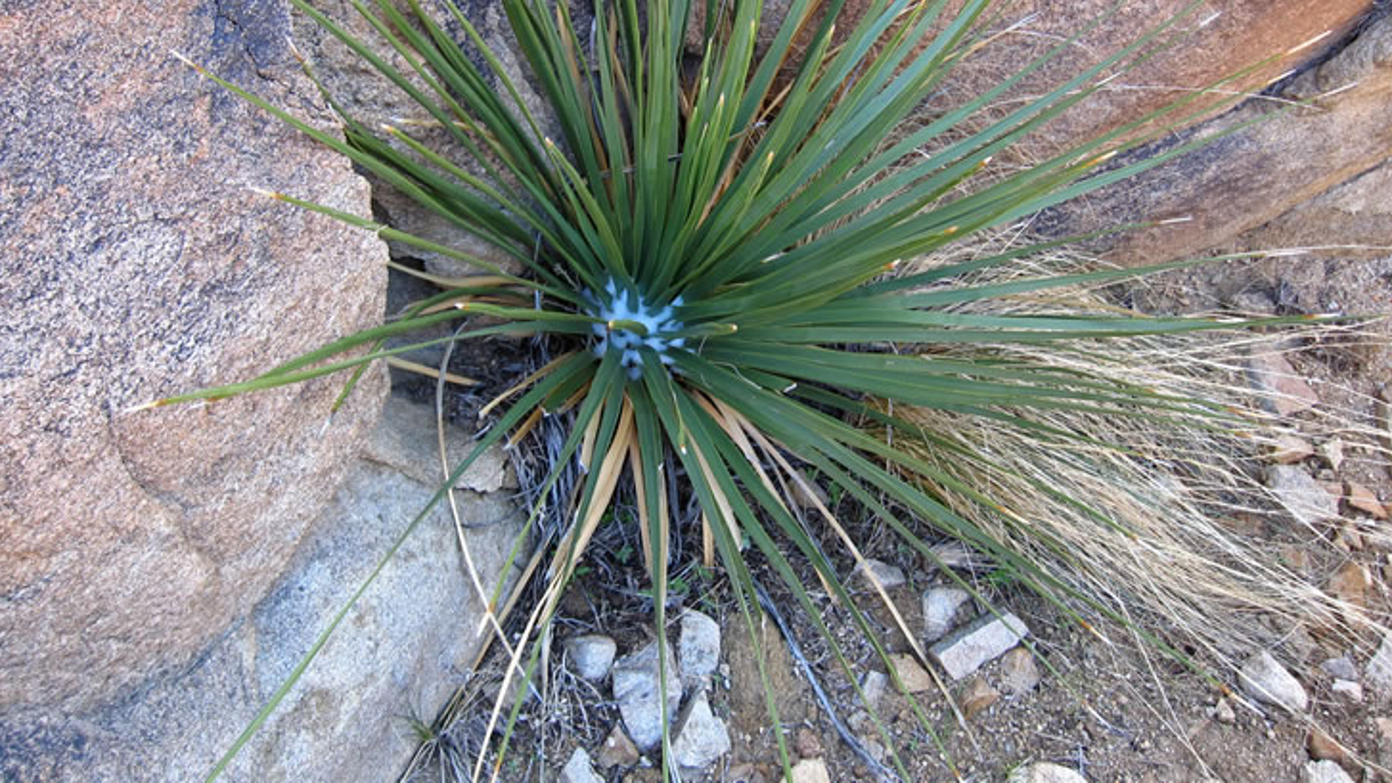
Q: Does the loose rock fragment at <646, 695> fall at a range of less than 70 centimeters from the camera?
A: no
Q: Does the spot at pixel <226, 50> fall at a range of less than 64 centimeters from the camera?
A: no
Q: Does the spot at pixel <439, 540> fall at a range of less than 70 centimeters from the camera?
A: no
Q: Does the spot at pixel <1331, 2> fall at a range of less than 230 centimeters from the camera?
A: yes
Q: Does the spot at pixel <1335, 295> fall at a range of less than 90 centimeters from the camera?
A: no
